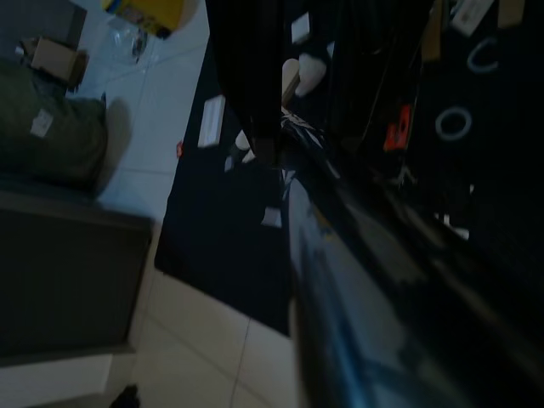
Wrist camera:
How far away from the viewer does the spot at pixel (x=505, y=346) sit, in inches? 2.0 in.
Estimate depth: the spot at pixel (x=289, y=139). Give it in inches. 3.5 in.
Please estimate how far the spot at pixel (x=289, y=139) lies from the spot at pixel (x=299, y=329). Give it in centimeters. 4.7 cm.
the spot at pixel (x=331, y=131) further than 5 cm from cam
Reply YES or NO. YES.
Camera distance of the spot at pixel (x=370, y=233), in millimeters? 68 mm.
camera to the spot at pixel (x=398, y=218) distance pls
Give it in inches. 2.9 in.
